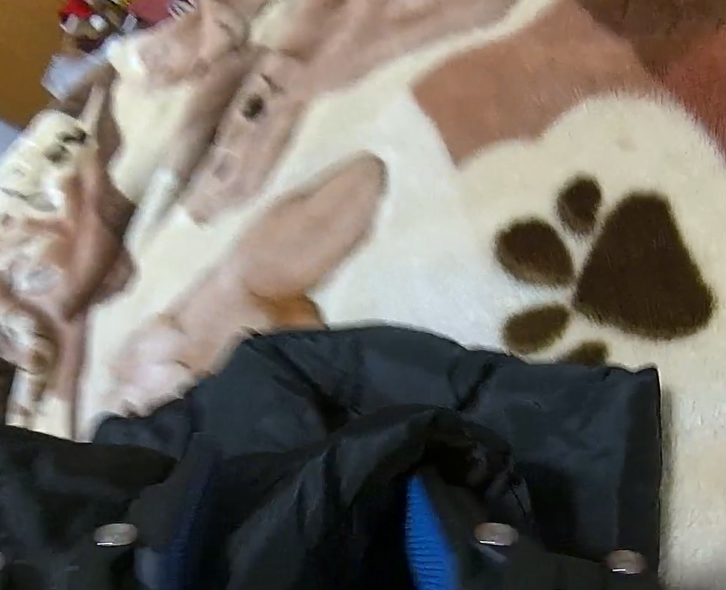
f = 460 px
Q1. What's the camera depth reading for point <675, 429>? No need to be exact. Reply in plain English.
A1. Depth: 0.16m.

Q2. What's the camera depth reading for point <340, 291>? No need to be exact. Reply in plain English.
A2. Depth: 0.31m.

Q3. What's the camera depth reading for point <505, 8>? No need to be exact. Reply in plain English.
A3. Depth: 0.29m.

Q4. What's the camera depth reading for point <190, 29>? No need to be exact. Reply in plain English.
A4. Depth: 0.54m.

Q5. What's the camera depth reading for point <299, 321>? No need to be exact. Reply in plain English.
A5. Depth: 0.33m.

Q6. What's the camera depth reading for point <628, 317>? No need to be exact. Reply in plain English.
A6. Depth: 0.19m.

Q7. So how far away from us is point <183, 508> in this picture? No need to be exact. Reply in plain English.
A7. That's 0.08m.

Q8. Not the pixel distance, the real one: how far is point <183, 508> from point <340, 291>? No need to be exact. Reply in plain English.
A8. roughly 0.24m

